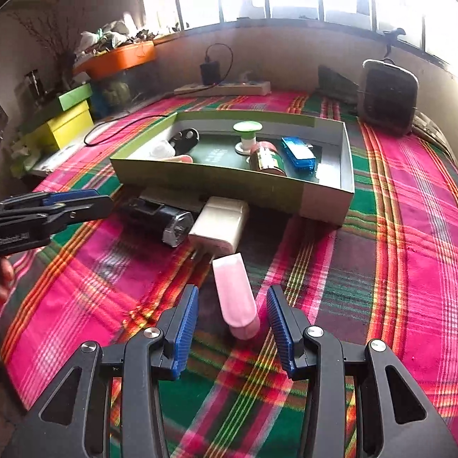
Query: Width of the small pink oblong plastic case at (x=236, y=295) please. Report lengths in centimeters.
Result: 1.8 centimeters
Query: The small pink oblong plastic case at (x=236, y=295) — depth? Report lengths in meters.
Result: 0.111 meters
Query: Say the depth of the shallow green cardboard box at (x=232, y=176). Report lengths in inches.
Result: 6.4 inches
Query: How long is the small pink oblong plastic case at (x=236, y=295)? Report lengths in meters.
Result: 0.049 meters
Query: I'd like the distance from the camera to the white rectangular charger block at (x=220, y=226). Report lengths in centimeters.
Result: 14.7 centimeters
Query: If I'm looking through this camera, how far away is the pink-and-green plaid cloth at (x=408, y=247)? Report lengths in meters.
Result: 0.137 meters
